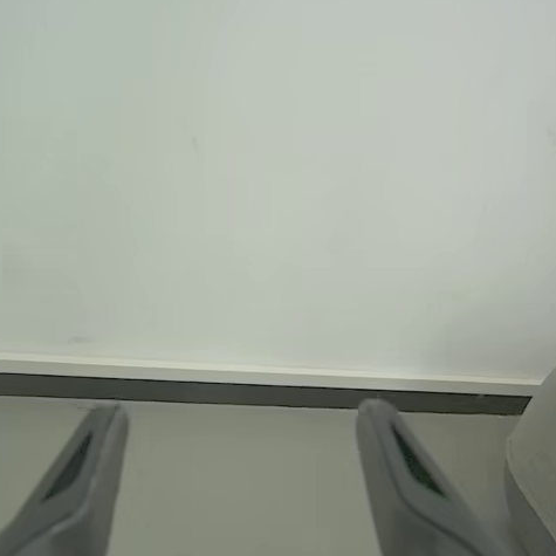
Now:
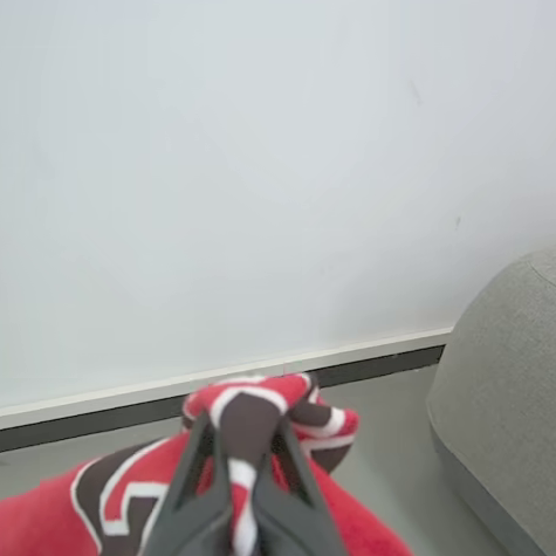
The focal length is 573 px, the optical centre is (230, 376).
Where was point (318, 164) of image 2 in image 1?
[446, 189]
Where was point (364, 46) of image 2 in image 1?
[516, 83]
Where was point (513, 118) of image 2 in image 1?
out of view
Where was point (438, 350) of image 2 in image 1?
[524, 400]
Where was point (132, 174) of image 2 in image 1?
[269, 165]
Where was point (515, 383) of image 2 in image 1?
out of view
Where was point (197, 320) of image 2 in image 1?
[295, 316]
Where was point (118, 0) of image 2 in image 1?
[294, 3]
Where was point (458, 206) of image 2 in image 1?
out of view
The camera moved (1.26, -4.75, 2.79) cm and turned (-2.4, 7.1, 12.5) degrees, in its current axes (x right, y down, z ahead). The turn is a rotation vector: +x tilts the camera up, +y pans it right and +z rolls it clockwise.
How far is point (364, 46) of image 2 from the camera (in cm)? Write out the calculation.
Match in image 1: (516, 83)
Lens distortion: too large to triangulate
Estimated depth ≈ 61.9 cm
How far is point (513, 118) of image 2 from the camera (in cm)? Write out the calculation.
Match in image 1: out of view, so can't triangulate
Estimated depth ≈ 74.0 cm
